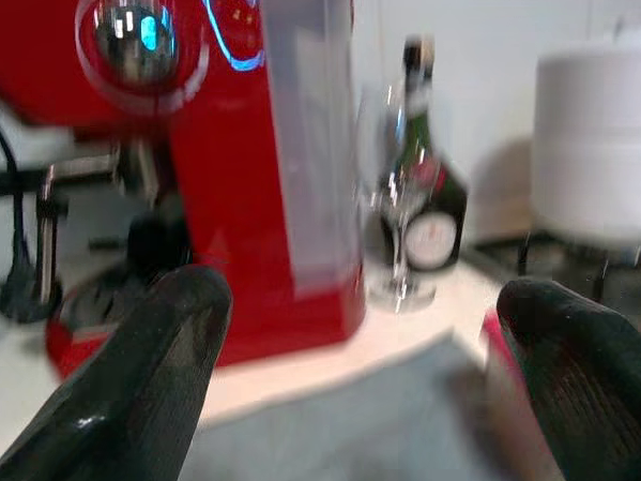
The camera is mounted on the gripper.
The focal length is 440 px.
**Could you work out the distance between the red coffee machine @ (201, 150) and pixel (593, 372)?
[A] 18.3cm [B] 27.3cm**
[B]

**Could you work out the distance between pixel (628, 214) and pixel (212, 421)?
[A] 37.7cm [B] 56.1cm**
[A]

**Could you work out the distance between pixel (614, 380) and pixel (280, 63)?
[A] 15.1cm [B] 27.6cm [C] 8.2cm**
[B]

**Could you work out the distance between pixel (25, 313) and pixel (170, 93)?
[A] 39.1cm [B] 10.5cm [C] 20.3cm [D] 5.5cm**
[C]

**How far does the red coffee machine @ (201, 150) lie from the point of view of this shot?
[A] 19.3cm [B] 29.5cm [C] 45.3cm**
[B]

